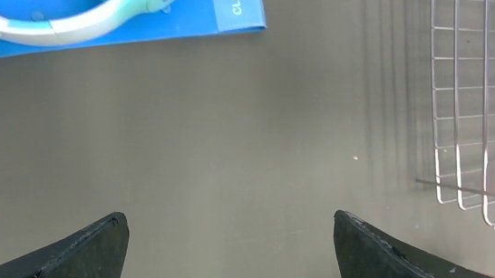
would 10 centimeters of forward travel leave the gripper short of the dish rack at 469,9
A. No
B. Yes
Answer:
B.
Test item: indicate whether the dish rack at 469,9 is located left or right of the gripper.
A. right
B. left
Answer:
A.
